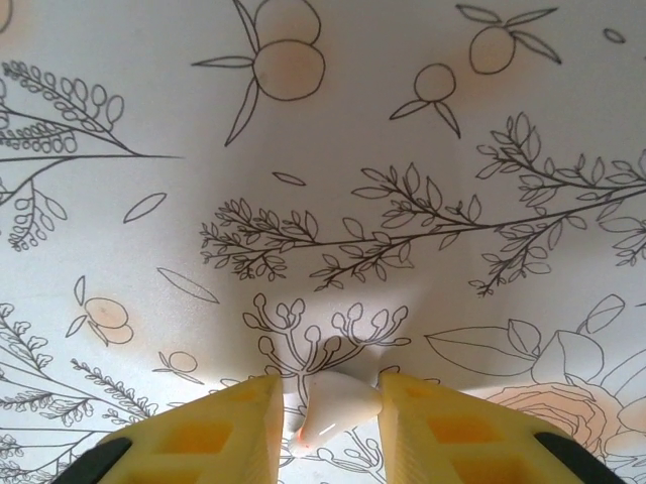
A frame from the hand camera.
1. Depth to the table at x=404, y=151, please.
Maybe 6.6 centimeters.
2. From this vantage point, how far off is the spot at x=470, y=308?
8.1 centimeters, roughly.
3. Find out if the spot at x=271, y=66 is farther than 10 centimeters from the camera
no
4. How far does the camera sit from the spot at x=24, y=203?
Around 7.5 centimeters.
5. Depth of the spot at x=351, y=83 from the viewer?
It's 6.1 centimeters away.
